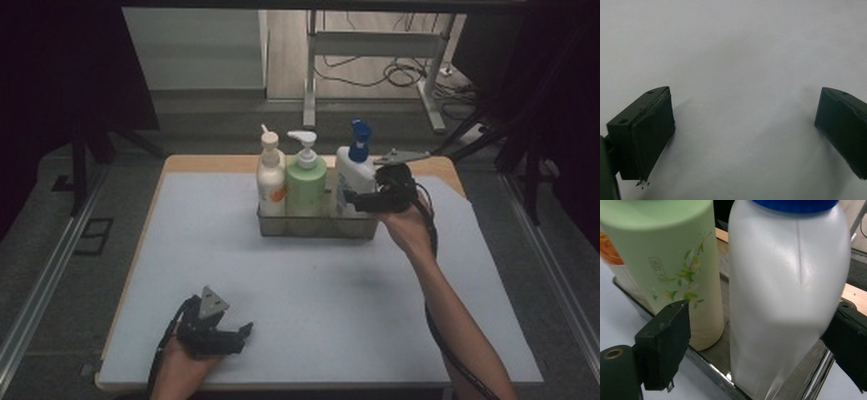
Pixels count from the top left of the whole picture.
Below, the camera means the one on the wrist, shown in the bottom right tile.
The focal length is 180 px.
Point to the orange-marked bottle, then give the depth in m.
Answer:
(601, 246), 0.168 m

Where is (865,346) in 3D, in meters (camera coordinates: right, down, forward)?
(0.050, 0.018, 0.067)

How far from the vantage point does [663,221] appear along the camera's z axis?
10.9cm

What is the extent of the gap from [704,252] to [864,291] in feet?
1.102

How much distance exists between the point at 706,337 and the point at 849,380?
187 mm

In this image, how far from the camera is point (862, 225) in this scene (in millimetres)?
1594

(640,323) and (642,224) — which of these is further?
(640,323)

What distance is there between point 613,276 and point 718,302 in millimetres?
261

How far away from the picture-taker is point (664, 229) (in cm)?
10.9

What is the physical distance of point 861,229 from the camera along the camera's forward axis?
1553 mm

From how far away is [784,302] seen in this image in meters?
0.069

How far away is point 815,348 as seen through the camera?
0.248m

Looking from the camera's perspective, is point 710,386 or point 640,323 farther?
point 640,323

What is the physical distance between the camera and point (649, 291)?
0.152 meters

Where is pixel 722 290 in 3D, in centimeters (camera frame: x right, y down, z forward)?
(-1.9, -1.7, 31.7)

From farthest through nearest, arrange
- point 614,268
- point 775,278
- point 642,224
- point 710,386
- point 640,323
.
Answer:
point 640,323, point 710,386, point 614,268, point 642,224, point 775,278

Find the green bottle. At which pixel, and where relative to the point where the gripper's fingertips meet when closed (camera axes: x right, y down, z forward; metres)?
(667, 271), offset (-0.060, -0.027, 0.019)

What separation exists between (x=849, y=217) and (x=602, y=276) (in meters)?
2.042

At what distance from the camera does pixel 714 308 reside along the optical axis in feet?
0.642
